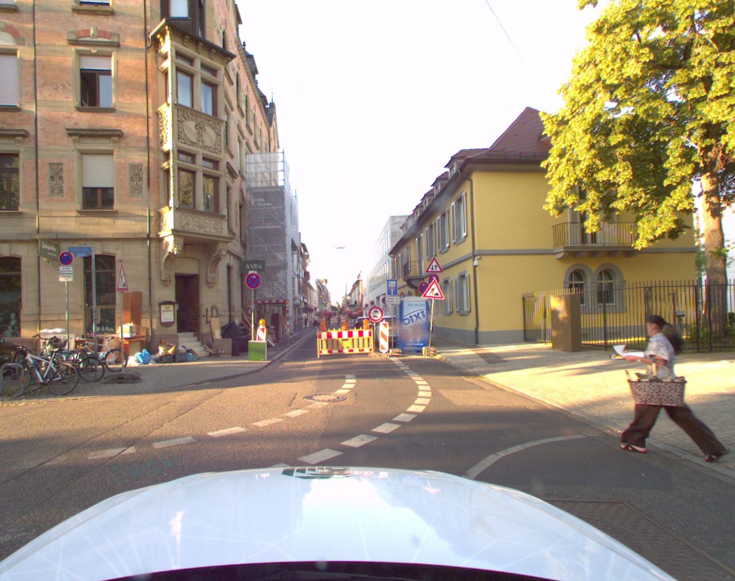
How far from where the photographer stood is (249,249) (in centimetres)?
2199

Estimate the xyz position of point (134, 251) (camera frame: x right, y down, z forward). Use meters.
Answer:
(-8.55, -1.41, 14.18)

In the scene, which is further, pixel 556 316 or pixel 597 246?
pixel 597 246

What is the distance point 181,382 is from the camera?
940 centimetres

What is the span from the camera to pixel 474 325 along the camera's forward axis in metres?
19.8

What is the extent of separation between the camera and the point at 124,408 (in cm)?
667

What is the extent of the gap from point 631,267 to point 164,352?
20560 millimetres

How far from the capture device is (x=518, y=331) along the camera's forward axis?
19314mm

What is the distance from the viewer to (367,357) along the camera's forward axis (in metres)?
15.3

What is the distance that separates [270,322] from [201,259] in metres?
11.6

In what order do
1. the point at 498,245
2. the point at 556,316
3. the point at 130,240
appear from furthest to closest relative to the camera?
the point at 498,245 > the point at 556,316 > the point at 130,240

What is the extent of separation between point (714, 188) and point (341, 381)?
1734 centimetres

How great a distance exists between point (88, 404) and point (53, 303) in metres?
8.82

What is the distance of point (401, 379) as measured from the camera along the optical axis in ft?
32.5

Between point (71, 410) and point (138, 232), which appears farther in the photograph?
point (138, 232)

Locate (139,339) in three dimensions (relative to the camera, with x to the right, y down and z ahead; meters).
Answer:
(-8.24, 1.73, 13.87)

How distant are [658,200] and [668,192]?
437mm

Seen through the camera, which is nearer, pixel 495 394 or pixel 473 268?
pixel 495 394

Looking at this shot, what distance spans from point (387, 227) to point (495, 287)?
103 feet

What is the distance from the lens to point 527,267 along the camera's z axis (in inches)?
772

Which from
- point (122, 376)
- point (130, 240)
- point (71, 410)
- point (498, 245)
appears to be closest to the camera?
point (71, 410)

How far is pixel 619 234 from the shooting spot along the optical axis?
2073 centimetres

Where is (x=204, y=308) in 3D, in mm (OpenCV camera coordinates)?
(-6610, 693, 15937)
